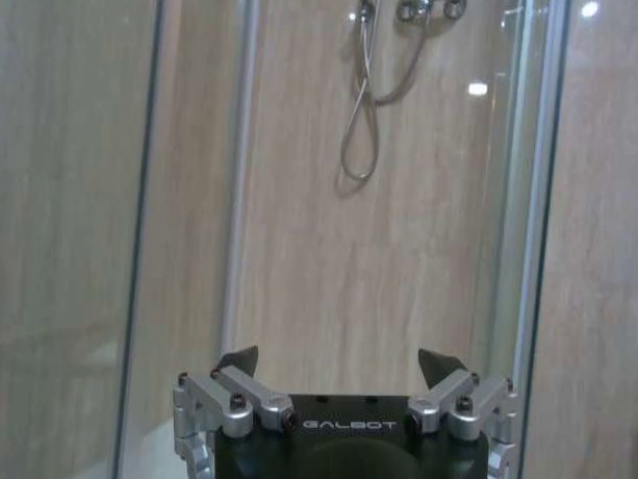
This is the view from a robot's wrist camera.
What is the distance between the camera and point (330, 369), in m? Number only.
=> 1.119
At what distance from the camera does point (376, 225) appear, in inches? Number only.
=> 43.6
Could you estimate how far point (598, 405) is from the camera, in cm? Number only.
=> 90.2
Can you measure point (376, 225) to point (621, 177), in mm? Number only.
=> 677
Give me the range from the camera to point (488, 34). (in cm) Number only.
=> 104.7
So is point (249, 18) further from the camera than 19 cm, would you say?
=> yes
